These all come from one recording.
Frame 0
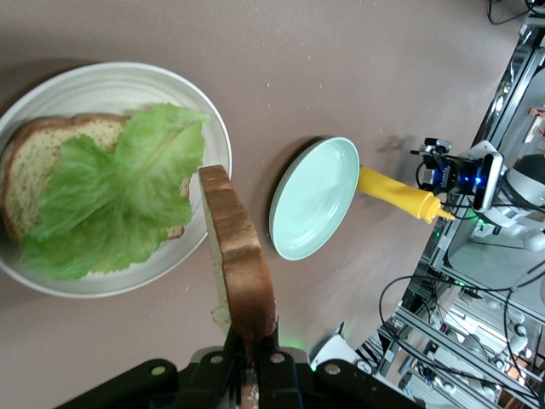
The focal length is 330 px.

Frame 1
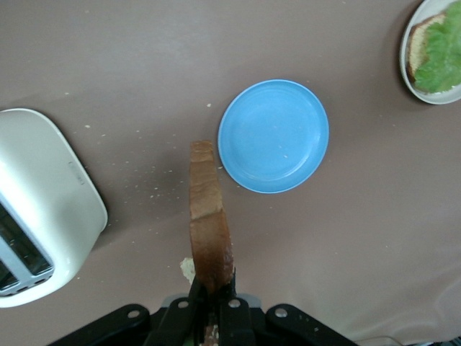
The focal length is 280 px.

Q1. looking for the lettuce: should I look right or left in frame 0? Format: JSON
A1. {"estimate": "left"}

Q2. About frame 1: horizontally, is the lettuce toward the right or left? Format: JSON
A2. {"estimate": "right"}

